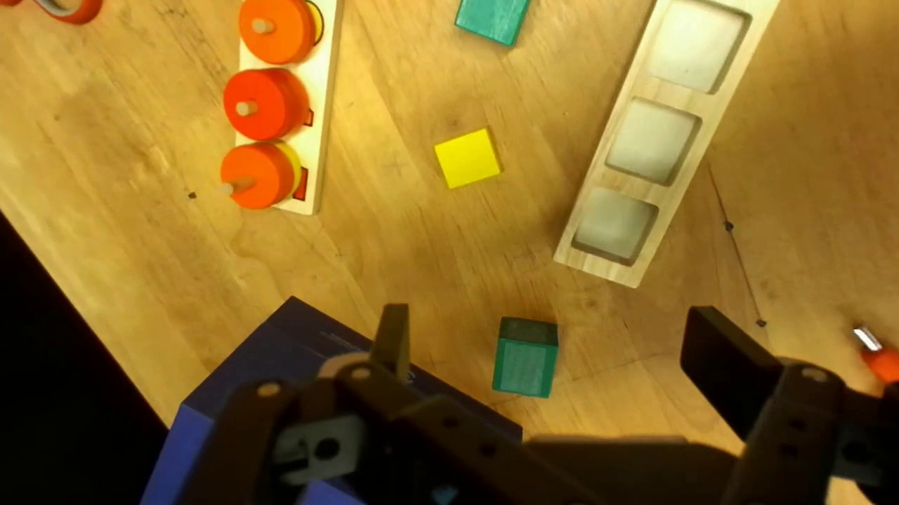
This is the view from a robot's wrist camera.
Q1. Keeping the orange round block seen at <276, 22> visible while masking the yellow block seen at <466, 156>, from which side of the image should a card slide in: left or right?
A1. right

Q2. If a horizontal line swept up the image from its bottom edge, which would it touch first, the orange round block seen at <276, 22> or the yellow block seen at <466, 156>?
A2. the yellow block

Q3. Turn the picture upside down. Is the yellow block seen at <466, 156> now to the left or right of the orange round block seen at <276, 22>?
A3. left

Q4. If I push the narrow wooden board seen at <700, 39> from its left side, will it move toward the centre or away from the centre of the photo?
A4. away from the centre

